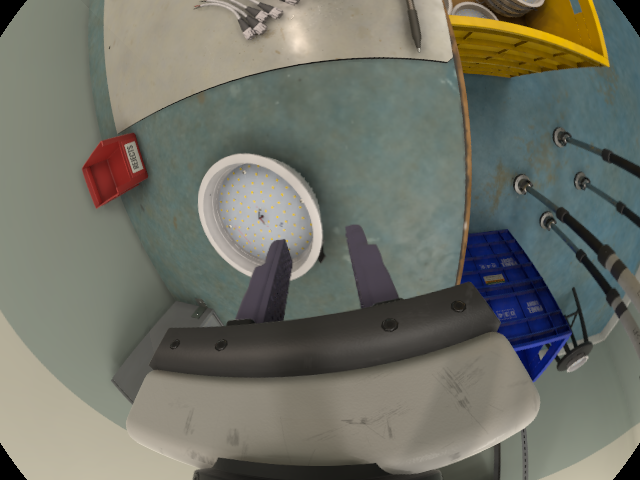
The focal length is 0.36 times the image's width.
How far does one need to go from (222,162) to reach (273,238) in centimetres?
11.7

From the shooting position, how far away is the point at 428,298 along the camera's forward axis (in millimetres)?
60

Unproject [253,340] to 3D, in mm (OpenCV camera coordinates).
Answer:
(-20, 30, 61)

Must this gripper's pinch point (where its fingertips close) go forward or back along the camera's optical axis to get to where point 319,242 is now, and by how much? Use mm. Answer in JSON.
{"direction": "forward", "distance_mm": 90}

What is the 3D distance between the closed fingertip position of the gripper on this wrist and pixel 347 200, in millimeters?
120

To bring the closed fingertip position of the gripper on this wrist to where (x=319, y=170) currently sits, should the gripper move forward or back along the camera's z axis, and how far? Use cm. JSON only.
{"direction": "forward", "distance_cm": 9.5}

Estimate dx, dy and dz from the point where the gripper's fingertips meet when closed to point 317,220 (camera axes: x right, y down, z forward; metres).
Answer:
(-0.001, -0.023, 0.077)

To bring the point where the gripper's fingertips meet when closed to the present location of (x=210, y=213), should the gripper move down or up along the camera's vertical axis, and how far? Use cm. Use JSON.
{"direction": "up", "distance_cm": 3.9}

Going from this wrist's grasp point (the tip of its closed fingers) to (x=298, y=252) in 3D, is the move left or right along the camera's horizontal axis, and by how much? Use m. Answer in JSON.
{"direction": "left", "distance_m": 0.026}

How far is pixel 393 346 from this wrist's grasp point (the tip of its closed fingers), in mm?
107

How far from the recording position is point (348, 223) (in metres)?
0.272

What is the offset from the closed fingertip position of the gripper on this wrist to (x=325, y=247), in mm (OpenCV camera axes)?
(9, 6, 147)

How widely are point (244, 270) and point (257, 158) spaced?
0.521 ft

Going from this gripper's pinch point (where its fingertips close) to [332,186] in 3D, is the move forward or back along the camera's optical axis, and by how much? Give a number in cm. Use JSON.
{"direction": "forward", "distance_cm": 10.1}

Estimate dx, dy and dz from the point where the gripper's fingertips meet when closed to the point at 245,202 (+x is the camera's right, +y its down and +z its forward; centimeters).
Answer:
(-9.3, -5.1, 12.3)

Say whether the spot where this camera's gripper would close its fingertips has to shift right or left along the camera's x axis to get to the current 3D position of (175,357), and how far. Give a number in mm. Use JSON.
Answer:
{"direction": "left", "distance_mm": 46}

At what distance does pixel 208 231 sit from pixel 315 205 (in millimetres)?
160

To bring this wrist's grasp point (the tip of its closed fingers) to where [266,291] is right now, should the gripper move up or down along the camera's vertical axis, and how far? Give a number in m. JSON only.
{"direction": "down", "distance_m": 0.021}

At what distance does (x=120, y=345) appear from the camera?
362mm

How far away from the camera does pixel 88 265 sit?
317 mm
